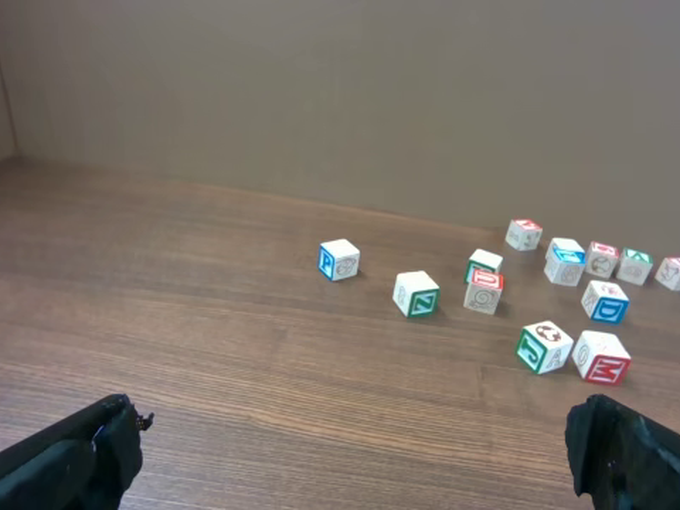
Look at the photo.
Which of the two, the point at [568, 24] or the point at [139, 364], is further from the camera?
point at [568, 24]
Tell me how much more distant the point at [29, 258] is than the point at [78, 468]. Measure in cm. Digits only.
36.1
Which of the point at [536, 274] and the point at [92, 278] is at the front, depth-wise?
point at [92, 278]
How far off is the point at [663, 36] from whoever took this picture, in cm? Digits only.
47.4
